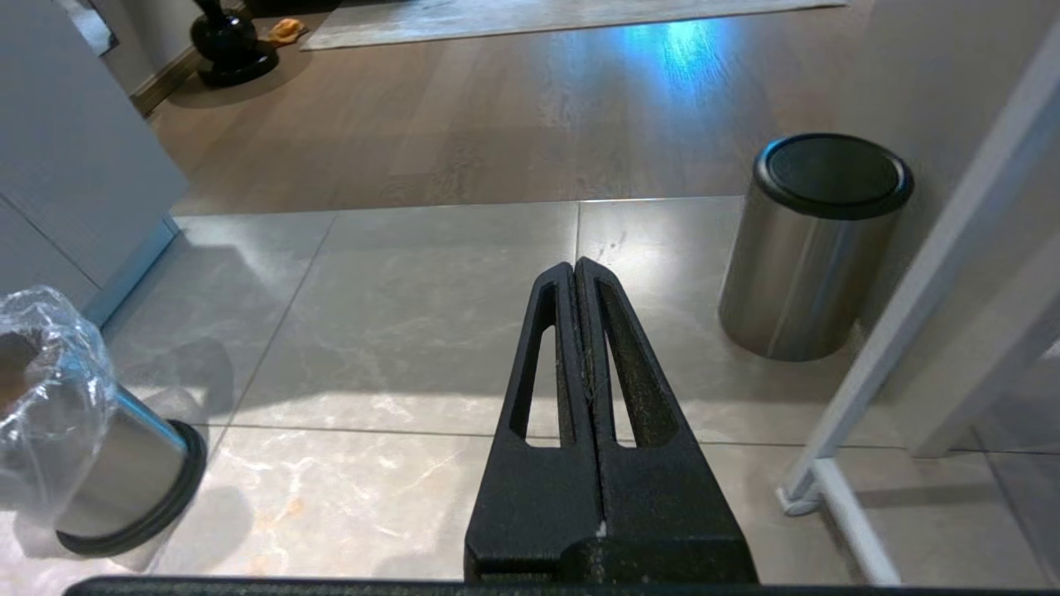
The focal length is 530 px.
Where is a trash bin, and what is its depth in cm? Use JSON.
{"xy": [830, 191], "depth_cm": 71.2}
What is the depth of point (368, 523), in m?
0.780
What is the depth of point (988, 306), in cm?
60.3
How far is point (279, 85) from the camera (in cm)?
177.9
